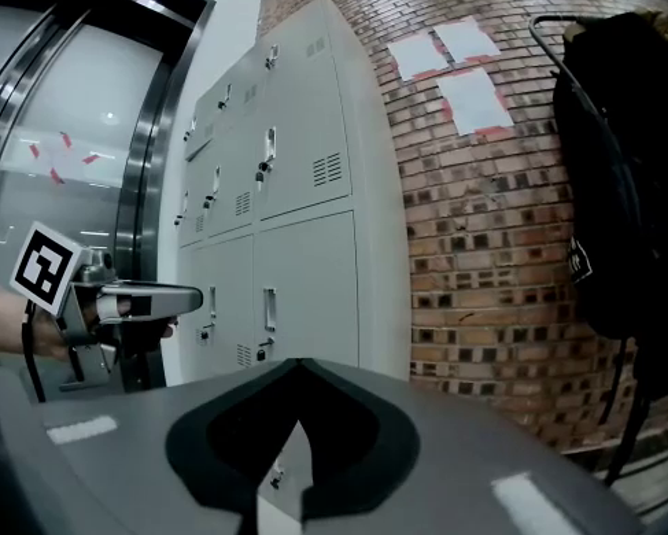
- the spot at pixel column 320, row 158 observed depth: 421mm
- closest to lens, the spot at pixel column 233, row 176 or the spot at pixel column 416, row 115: the spot at pixel column 233, row 176
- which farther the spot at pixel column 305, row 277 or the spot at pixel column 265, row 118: the spot at pixel column 265, row 118
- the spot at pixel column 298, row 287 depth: 444mm
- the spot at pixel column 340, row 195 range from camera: 396mm
